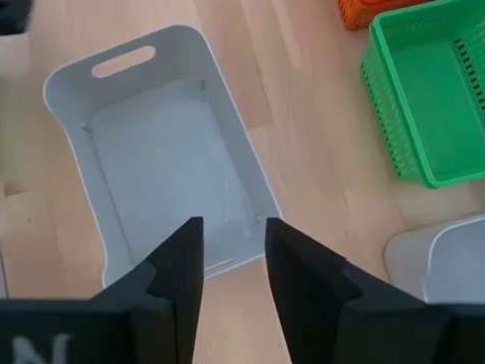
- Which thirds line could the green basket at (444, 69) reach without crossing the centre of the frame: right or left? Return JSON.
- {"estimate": "right"}
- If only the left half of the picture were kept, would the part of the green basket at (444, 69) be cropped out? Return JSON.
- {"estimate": "yes"}
